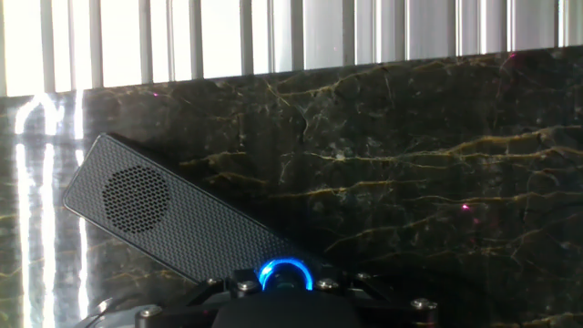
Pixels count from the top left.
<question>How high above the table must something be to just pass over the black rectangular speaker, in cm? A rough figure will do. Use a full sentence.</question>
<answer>Measured up from the table, the highest point of the black rectangular speaker is at 6 cm.</answer>
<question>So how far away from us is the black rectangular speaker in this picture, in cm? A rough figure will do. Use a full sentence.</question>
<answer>The camera's distance to the black rectangular speaker comes out to 27 cm.</answer>
